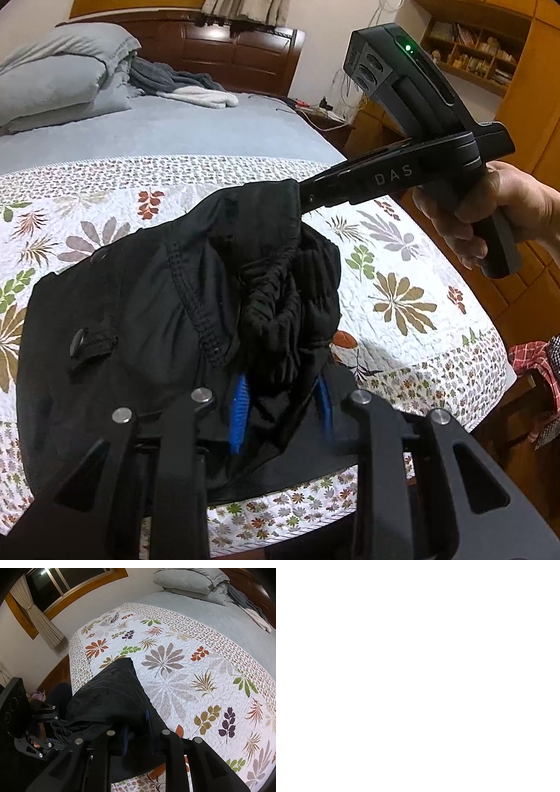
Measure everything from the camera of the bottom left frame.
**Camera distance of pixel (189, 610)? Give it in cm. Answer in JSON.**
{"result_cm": 55.0}

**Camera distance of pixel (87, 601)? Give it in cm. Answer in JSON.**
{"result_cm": 100.6}

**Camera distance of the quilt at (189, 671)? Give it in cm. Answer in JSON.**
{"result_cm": 34.1}

